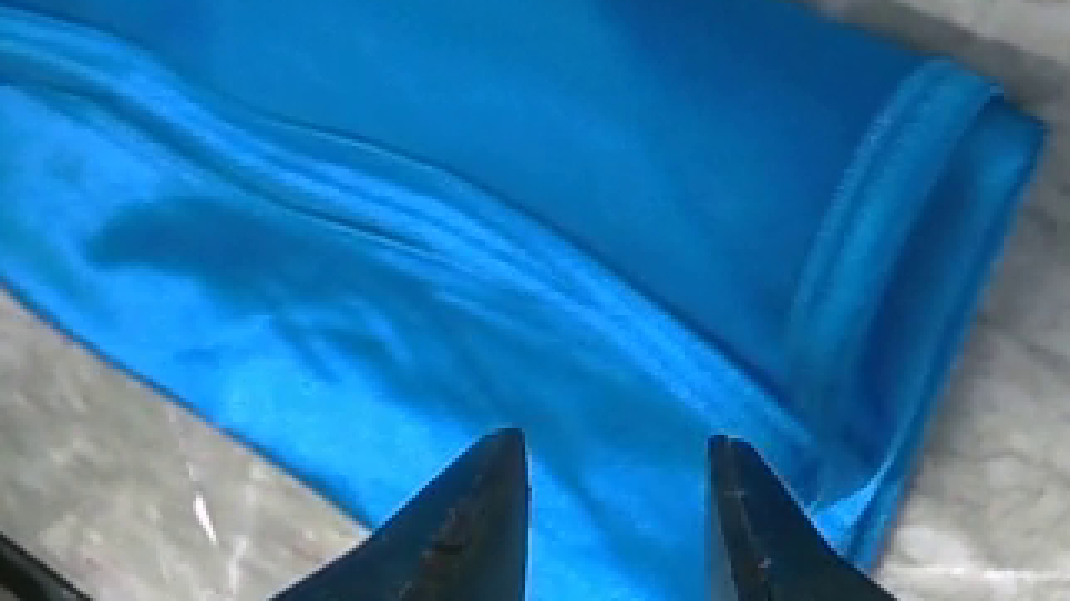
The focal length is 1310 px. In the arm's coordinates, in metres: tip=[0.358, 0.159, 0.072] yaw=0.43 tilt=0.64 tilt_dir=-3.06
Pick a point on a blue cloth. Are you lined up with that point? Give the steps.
Blue cloth: at (390, 164)
Going straight down, the gripper lands at: (764, 321)
Offset right in the picture ~ -0.081 m
Offset up in the picture ~ -0.011 m (as if seen from straight overhead; perspective puts the point's pixel above the landing spot)
Picture right, in the arm's axes = (cos(yaw), sin(yaw)) = (cos(0.43), sin(0.43)) = (0.909, 0.417)
Picture up, in the arm's axes = (-sin(yaw), cos(yaw)) = (-0.417, 0.909)
Move = offset right * picture right + offset up * picture up = -0.081 * (0.909, 0.417) + (-0.011) * (-0.417, 0.909) = (-0.069, -0.044) m
New position = tip + move = (0.358, 0.159) + (-0.069, -0.044) = (0.289, 0.115) m
Distance to move = sqrt((-0.069)**2 + (-0.044)**2) = 0.082 m
Lined up (within 0.02 m)? 0.082 >= 0.02, so no
